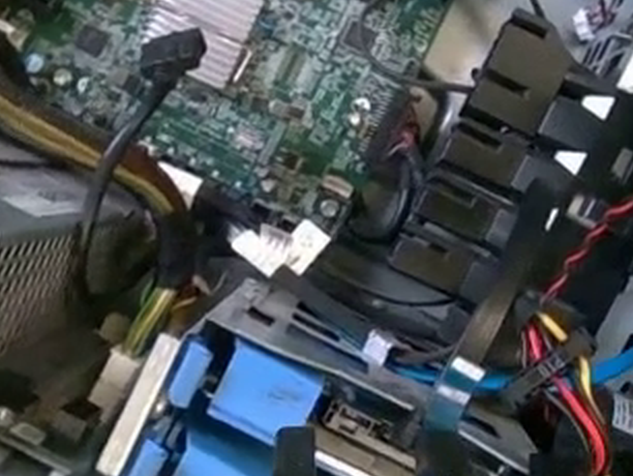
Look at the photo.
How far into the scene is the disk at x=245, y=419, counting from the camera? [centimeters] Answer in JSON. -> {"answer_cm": 22.7}
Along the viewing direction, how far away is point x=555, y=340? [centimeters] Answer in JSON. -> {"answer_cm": 19.1}
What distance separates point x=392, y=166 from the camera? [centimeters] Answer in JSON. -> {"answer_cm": 35.6}
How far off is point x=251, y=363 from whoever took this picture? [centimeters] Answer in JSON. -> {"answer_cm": 22.7}
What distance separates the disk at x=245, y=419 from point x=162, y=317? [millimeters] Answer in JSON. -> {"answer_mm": 83}
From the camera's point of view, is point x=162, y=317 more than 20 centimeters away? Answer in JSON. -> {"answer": true}
